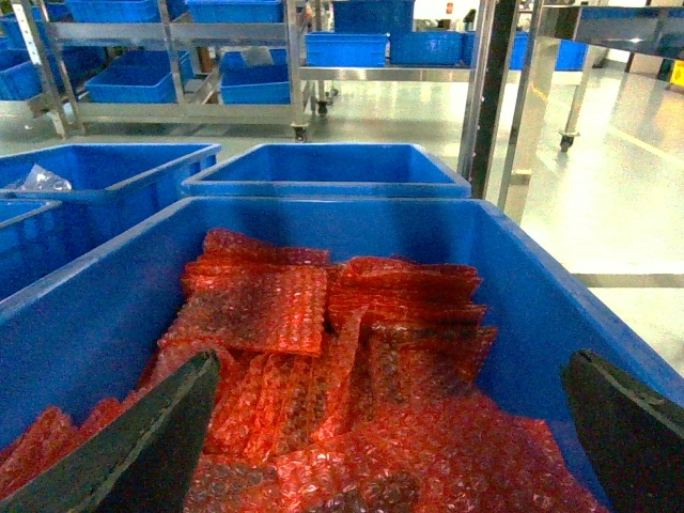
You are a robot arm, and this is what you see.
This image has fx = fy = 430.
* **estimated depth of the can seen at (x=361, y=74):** Not found.
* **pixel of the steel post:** (x=486, y=87)
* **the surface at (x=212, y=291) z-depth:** 41.1 cm.
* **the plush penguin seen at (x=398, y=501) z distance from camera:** Not visible.
